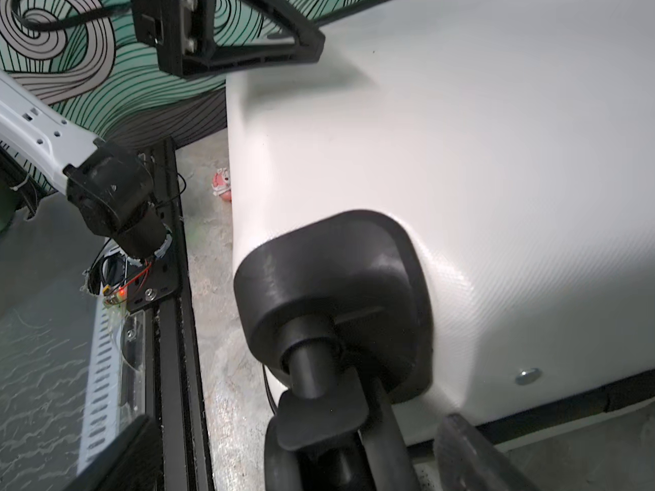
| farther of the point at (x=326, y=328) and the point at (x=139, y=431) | the point at (x=326, y=328) |
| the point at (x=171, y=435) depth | 0.311 m |
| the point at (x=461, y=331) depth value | 0.131 m |
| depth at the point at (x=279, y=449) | 0.098 m |
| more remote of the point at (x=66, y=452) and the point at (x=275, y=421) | the point at (x=66, y=452) |
